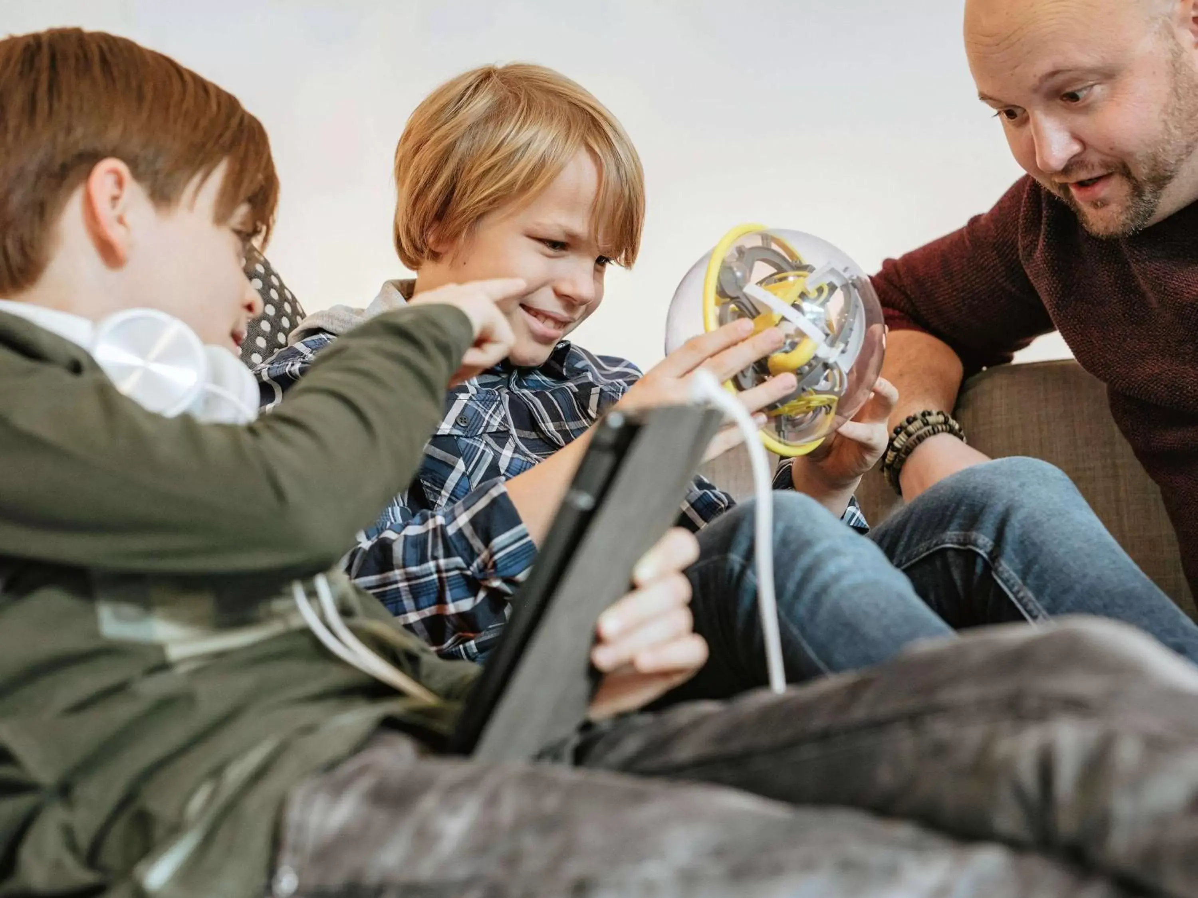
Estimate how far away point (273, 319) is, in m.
1.602
